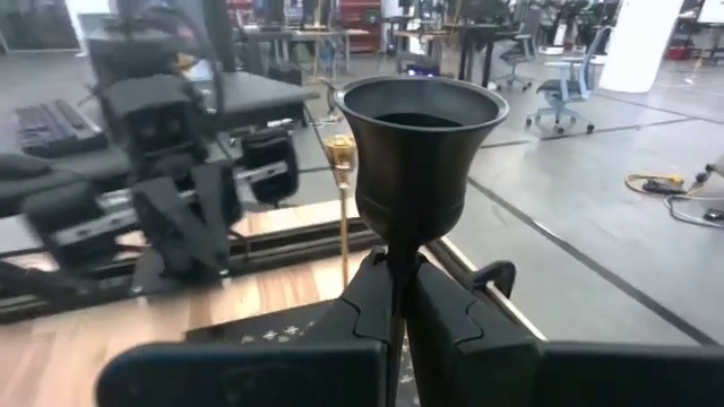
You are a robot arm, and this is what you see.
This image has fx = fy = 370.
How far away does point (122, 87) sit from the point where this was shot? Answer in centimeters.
Point (122, 87) sits about 25.2 cm away.
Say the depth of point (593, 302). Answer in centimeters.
It's about 166.9 cm away.
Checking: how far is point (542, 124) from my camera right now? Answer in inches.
Maybe 159.9 in.
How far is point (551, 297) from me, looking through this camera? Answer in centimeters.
About 169.7 cm from the camera.
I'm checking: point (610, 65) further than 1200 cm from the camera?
no
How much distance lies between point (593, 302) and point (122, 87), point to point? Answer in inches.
approx 76.6 in
